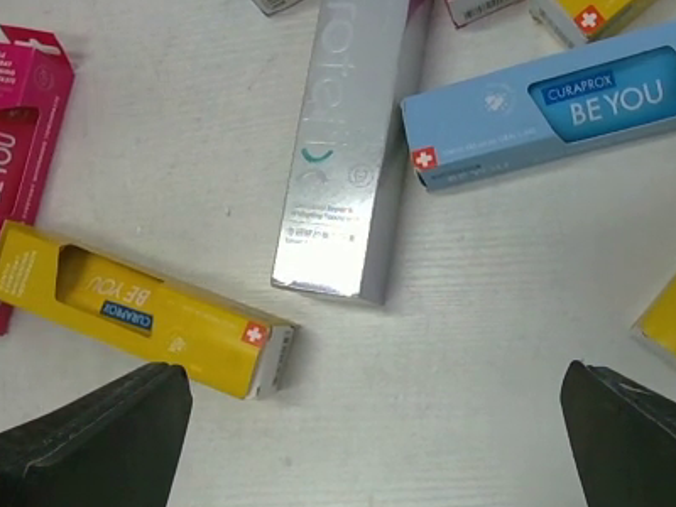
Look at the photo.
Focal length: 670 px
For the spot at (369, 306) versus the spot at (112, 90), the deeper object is the spot at (112, 90).
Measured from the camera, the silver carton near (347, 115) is 30.3 cm away.
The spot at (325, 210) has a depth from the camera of 29.9 cm.
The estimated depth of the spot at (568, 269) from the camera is 29.9 cm.
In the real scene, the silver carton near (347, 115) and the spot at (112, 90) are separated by 16.3 cm, point to point.
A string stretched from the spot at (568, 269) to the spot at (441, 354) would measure 7.0 cm.
